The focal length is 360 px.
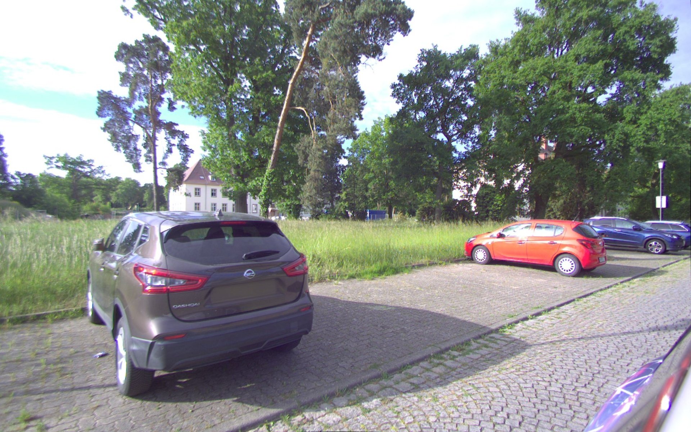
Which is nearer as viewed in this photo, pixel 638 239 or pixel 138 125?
pixel 638 239

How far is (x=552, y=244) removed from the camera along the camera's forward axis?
9962mm

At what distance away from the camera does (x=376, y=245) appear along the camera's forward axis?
10.7 metres

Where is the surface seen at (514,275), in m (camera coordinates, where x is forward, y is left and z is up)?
(9.35, -4.54, -1.61)

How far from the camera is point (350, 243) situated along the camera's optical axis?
1024 cm

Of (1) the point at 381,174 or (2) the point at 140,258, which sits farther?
(1) the point at 381,174

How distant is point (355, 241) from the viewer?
33.0ft

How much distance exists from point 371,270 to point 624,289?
5.63 metres

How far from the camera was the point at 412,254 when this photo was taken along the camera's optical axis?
11.4 metres

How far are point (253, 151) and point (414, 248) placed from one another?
24973 millimetres

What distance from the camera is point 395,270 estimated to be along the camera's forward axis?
9.69 meters

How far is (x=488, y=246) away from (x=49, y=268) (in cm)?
1114

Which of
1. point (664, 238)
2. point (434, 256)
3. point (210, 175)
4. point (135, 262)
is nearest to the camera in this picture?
point (135, 262)

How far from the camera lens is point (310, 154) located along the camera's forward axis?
2560cm

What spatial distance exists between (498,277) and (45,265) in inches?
383

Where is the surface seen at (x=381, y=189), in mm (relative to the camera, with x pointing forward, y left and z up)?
(57120, -6547, 3498)

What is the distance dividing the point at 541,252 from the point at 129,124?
45.6 m

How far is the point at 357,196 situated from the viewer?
193 feet

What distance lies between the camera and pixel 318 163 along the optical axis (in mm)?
26265

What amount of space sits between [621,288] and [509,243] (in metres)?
3.19

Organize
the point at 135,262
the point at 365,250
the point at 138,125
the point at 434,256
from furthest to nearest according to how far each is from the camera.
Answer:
the point at 138,125 → the point at 434,256 → the point at 365,250 → the point at 135,262

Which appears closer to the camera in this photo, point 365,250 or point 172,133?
point 365,250

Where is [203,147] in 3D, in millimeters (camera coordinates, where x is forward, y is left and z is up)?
(32345, 12468, 5620)
